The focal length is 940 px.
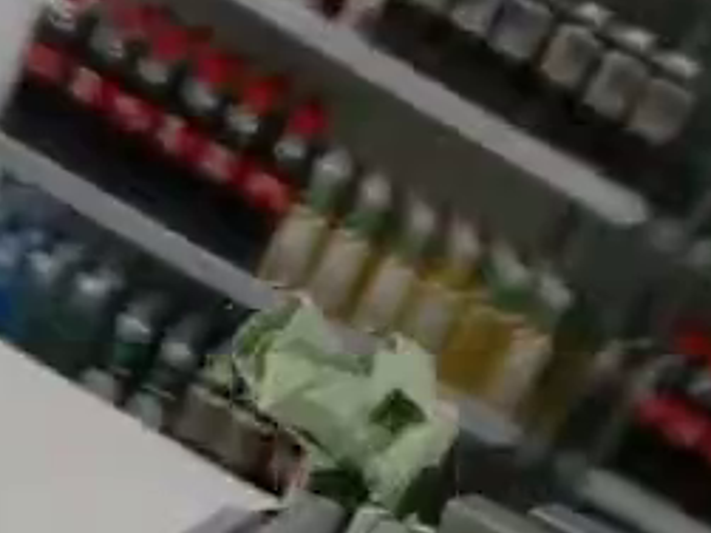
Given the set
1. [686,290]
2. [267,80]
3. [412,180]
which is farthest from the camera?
[412,180]

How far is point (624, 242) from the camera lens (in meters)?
1.337

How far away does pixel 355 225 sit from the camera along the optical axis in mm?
1322

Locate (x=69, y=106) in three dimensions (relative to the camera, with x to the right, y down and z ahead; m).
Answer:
(-0.401, -0.224, 1.293)

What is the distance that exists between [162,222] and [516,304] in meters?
0.516

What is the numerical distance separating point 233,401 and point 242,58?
544 millimetres

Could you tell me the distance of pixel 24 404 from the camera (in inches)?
21.93

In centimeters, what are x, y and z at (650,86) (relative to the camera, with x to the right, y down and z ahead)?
(41.2, -25.2, 131.8)

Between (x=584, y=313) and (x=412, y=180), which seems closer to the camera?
(x=584, y=313)

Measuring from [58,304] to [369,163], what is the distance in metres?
0.558

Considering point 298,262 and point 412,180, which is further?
point 412,180

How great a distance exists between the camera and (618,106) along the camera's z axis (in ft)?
4.335

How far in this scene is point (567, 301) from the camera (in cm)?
134.9

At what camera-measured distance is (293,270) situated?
4.341 feet

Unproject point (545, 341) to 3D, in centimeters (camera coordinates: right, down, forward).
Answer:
(26.9, 10.6, 134.4)

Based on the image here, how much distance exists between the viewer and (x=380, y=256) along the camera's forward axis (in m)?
1.338

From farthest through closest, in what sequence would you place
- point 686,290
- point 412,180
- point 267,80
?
point 412,180
point 267,80
point 686,290

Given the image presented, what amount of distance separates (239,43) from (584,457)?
82.9 cm

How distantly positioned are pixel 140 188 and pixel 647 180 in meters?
0.721

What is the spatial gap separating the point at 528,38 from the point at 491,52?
5.3 cm

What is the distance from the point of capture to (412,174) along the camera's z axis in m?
1.570

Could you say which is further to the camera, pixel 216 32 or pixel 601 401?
pixel 216 32

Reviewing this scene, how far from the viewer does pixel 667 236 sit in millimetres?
1251
